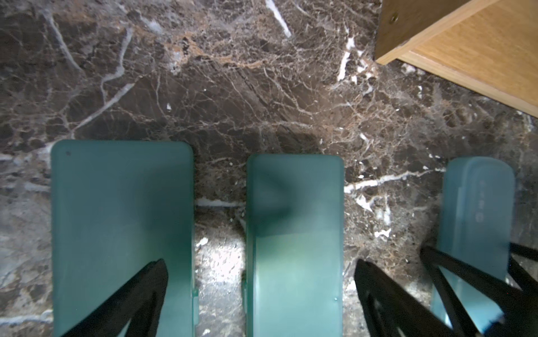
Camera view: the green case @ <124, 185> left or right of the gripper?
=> left
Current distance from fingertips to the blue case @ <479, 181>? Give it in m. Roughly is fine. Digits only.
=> 0.21
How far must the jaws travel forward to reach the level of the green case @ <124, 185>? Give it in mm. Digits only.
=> 25
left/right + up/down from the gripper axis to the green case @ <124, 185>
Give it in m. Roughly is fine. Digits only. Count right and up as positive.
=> [-0.08, 0.03]
